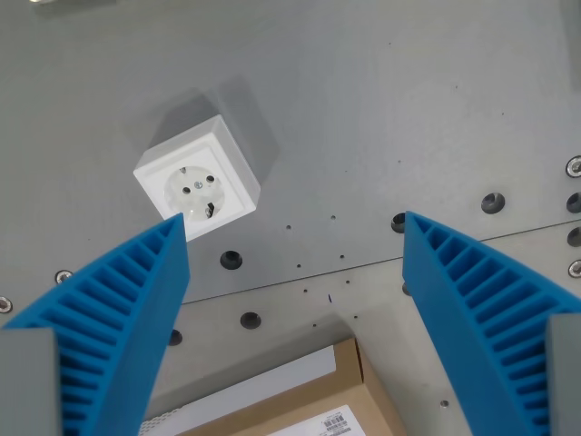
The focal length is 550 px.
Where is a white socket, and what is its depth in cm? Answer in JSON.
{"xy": [196, 174], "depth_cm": 37.5}
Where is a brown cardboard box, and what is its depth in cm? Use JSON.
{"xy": [354, 386], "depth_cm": 42.4}
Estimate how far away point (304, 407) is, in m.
0.432
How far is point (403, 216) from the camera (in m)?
0.433
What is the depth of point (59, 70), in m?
0.379
